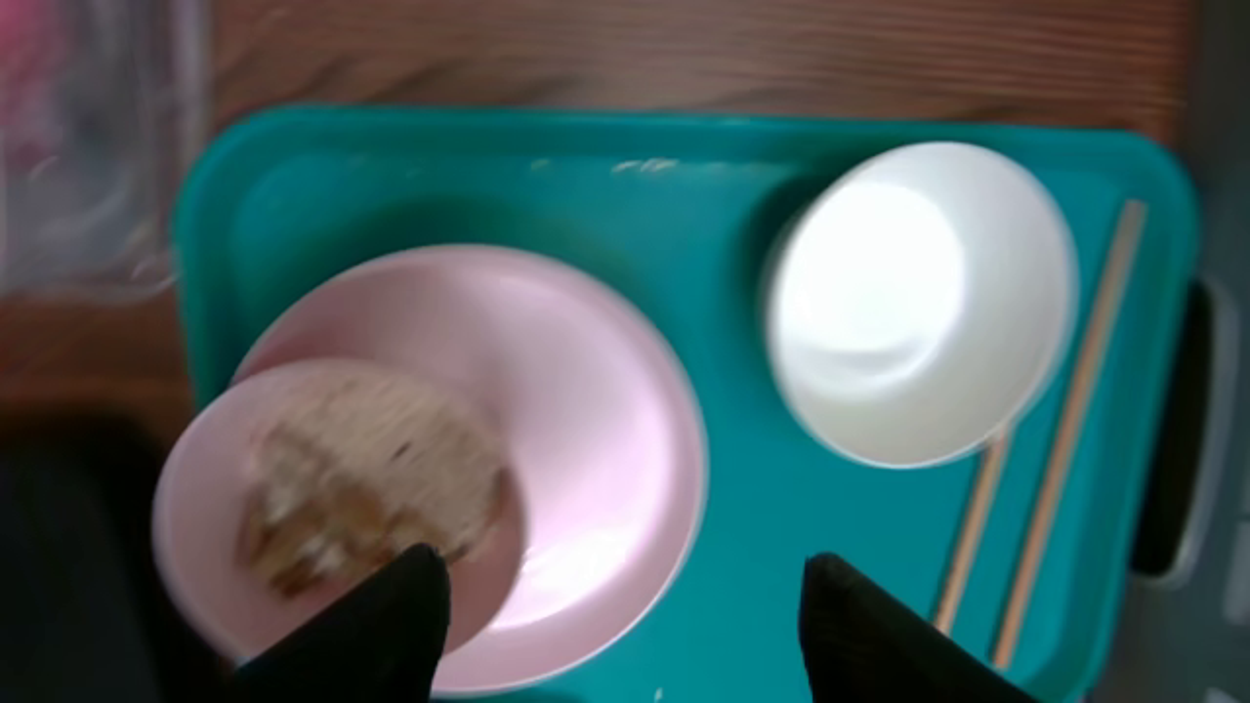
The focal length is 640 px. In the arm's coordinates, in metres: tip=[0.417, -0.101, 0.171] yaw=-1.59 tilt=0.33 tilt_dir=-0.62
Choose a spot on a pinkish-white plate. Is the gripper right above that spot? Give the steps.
Pinkish-white plate: at (483, 319)
Where the gripper would land: (545, 361)
Gap right in the image: about -0.024 m
Gap up in the image: about 0.018 m
Image right, in the arm's axes = (cos(yaw), sin(yaw)) = (cos(-1.59), sin(-1.59)) = (-0.019, -1.000)
Image up, in the arm's axes = (-sin(yaw), cos(yaw)) = (1.000, -0.019)
Move = gap right * image right + gap up * image up = -0.024 * (-0.019, -1.000) + 0.018 * (1.000, -0.019) = (0.018, 0.024) m
Target = tip + move = (0.417, -0.101) + (0.018, 0.024) = (0.435, -0.077) m
Distance to move = sqrt(0.018^2 + 0.024^2) = 0.030 m
Lined up (within 0.02 m)? 0.030 >= 0.02, so no
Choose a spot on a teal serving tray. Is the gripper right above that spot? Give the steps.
Teal serving tray: at (653, 198)
Where the gripper would land: (545, 361)
Gap right in the image: about 0.043 m
Gap up in the image: about 0.065 m
Image right, in the arm's axes = (cos(yaw), sin(yaw)) = (cos(-1.59), sin(-1.59)) = (-0.019, -1.000)
Image up, in the arm's axes = (-sin(yaw), cos(yaw)) = (1.000, -0.019)
Move = gap right * image right + gap up * image up = 0.043 * (-0.019, -1.000) + 0.065 * (1.000, -0.019) = (0.064, -0.044) m
Target = tip + move = (0.417, -0.101) + (0.064, -0.044) = (0.481, -0.145) m
Distance to move = sqrt(0.064^2 + (-0.044)^2) = 0.078 m
Lined up (within 0.02 m)? 0.078 >= 0.02, so no
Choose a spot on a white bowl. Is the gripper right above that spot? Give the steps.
White bowl: at (922, 303)
Where the gripper would land: (545, 361)
Gap right in the image: about 0.165 m
Gap up in the image: about 0.023 m
Image right, in the arm's axes = (cos(yaw), sin(yaw)) = (cos(-1.59), sin(-1.59)) = (-0.019, -1.000)
Image up, in the arm's axes = (-sin(yaw), cos(yaw)) = (1.000, -0.019)
Move = gap right * image right + gap up * image up = 0.165 * (-0.019, -1.000) + 0.023 * (1.000, -0.019) = (0.020, -0.165) m
Target = tip + move = (0.417, -0.101) + (0.020, -0.165) = (0.437, -0.266) m
Distance to move = sqrt(0.020^2 + (-0.165)^2) = 0.166 m
Lined up (within 0.02 m)? 0.166 >= 0.02, so no
